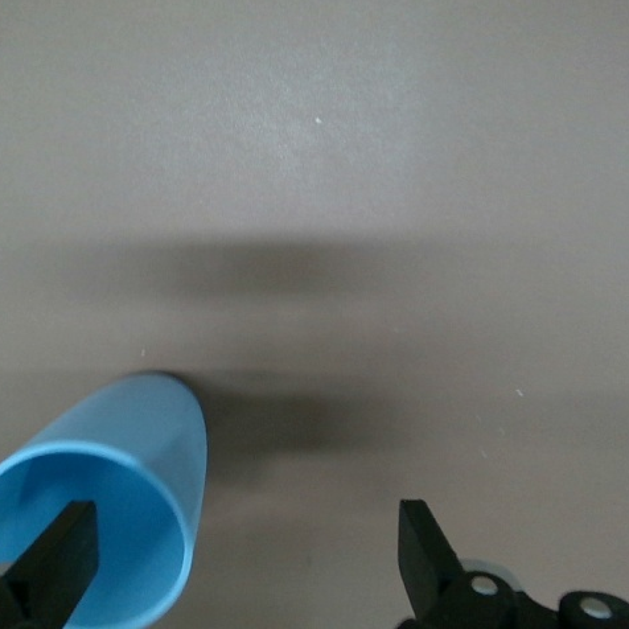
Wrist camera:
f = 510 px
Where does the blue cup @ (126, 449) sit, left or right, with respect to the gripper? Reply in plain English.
Left.
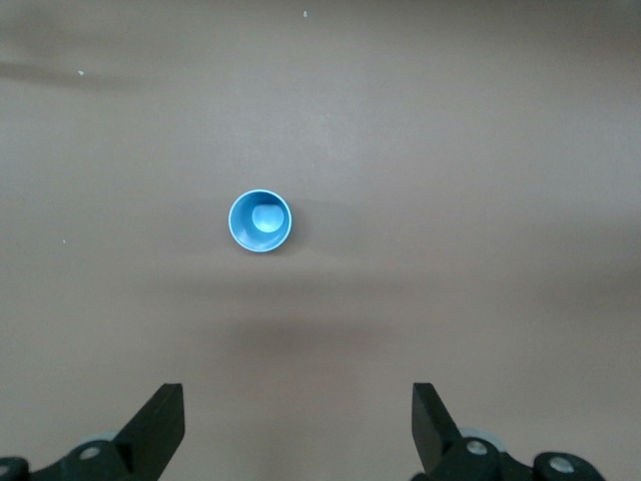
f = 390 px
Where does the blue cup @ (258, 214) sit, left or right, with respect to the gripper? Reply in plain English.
Left.
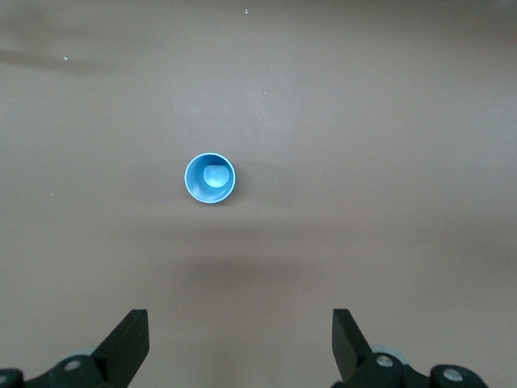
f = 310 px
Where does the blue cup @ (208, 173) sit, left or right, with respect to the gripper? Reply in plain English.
Left.
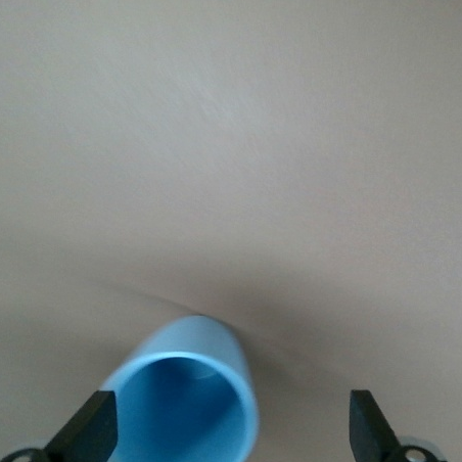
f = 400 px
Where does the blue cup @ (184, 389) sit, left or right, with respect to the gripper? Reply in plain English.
Left.
